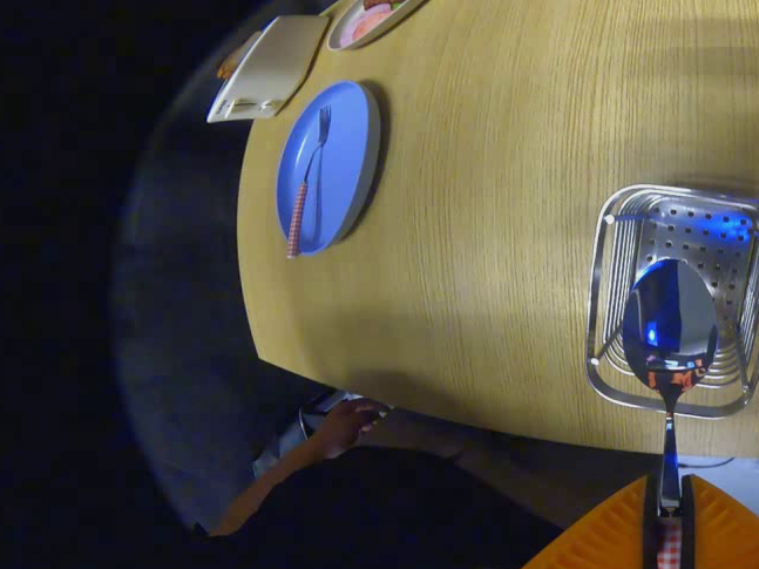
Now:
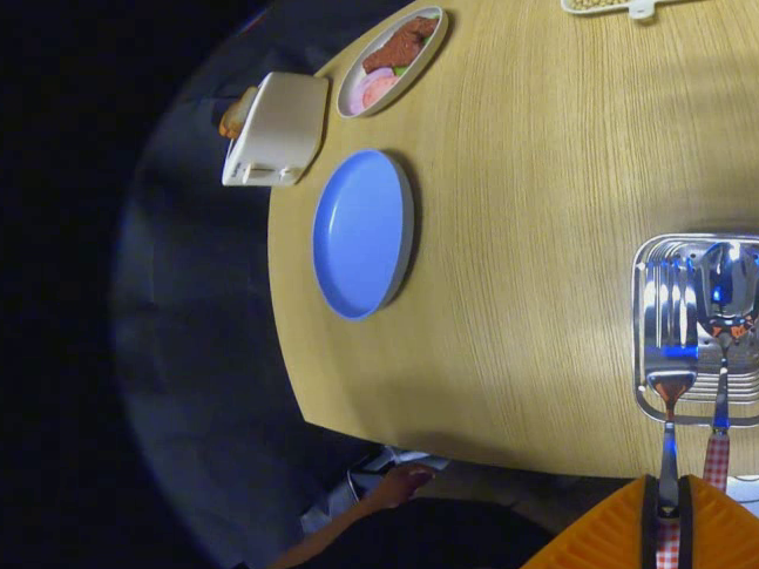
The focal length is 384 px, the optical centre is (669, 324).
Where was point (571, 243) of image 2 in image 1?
[540, 186]
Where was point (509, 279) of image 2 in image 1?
[469, 221]
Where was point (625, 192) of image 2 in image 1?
[609, 136]
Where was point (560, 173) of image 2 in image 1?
[540, 108]
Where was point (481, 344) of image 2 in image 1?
[432, 288]
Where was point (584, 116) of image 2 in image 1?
[579, 51]
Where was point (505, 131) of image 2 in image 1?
[490, 62]
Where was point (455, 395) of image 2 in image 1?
[403, 341]
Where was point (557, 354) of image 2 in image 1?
[510, 307]
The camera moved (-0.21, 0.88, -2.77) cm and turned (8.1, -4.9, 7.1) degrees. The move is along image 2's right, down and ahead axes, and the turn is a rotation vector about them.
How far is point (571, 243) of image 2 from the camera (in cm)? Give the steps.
Match in image 1: (540, 186)
Lens distortion: too large to triangulate
Estimated depth ≈ 28.9 cm
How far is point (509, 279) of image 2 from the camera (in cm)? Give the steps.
Match in image 1: (469, 221)
Lens distortion: too large to triangulate
Estimated depth ≈ 30.5 cm
